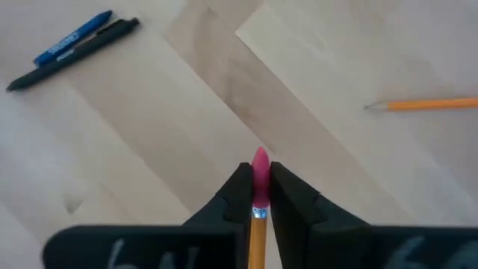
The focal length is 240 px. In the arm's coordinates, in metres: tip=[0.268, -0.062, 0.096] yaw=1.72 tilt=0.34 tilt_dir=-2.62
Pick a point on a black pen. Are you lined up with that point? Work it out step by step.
Black pen: at (122, 27)
Spot straight below the gripper: (265, 148)
Gap right in the image ≈ -0.129 m
Gap up in the image ≈ 0.108 m
Image right, in the arm's axes = (cos(yaw), sin(yaw)) = (cos(1.72), sin(1.72)) = (-0.149, 0.989)
Image up, in the arm's axes = (-sin(yaw), cos(yaw)) = (-0.989, -0.149)
Move = gap right · image right + gap up · image up = -0.129 · (-0.149, 0.989) + 0.108 · (-0.989, -0.149) = (-0.088, -0.144) m
New position = tip + move = (0.268, -0.062) + (-0.088, -0.144) = (0.180, -0.206) m
Length of the move = √((-0.088)² + (-0.144)²) = 0.169 m
Lined up (within 0.02 m)? 0.169 ≥ 0.02, so no
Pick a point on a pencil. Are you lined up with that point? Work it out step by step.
Pencil: at (464, 103)
Spot straight below the gripper: (265, 148)
Gap right in the image ≈ 0.159 m
Gap up in the image ≈ 0.040 m
Image right, in the arm's axes = (cos(yaw), sin(yaw)) = (cos(1.72), sin(1.72)) = (-0.149, 0.989)
Image up, in the arm's axes = (-sin(yaw), cos(yaw)) = (-0.989, -0.149)
Move = gap right · image right + gap up · image up = 0.159 · (-0.149, 0.989) + 0.040 · (-0.989, -0.149) = (-0.063, 0.151) m
New position = tip + move = (0.268, -0.062) + (-0.063, 0.151) = (0.205, 0.089) m
Length of the move = √((-0.063)² + 0.151²) = 0.164 m
Lined up (within 0.02 m)? 0.164 ≥ 0.02, so no
